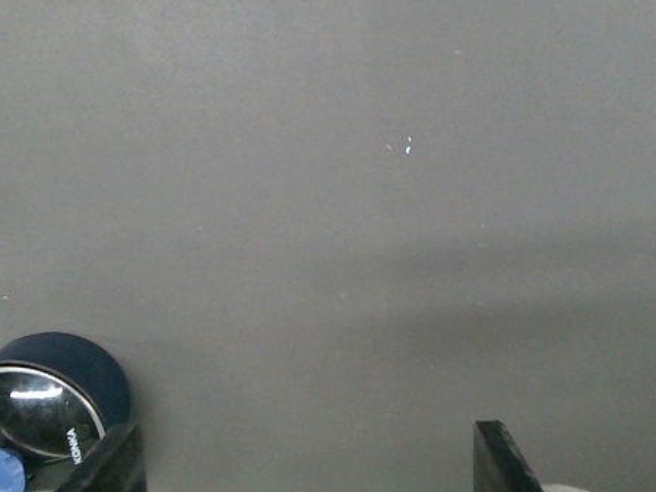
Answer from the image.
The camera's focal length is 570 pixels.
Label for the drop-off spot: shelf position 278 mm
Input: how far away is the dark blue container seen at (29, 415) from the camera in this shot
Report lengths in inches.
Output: About 21.3 inches.
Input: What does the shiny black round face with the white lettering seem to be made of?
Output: It seems to be made of glossy plastic or glass.
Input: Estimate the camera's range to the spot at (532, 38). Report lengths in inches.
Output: About 21.2 inches.
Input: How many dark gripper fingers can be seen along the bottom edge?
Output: There are two dark gripper fingers.
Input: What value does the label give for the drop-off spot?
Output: 278 mm
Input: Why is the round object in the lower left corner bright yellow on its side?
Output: Its side isn't yellow; it is dark navy blue.
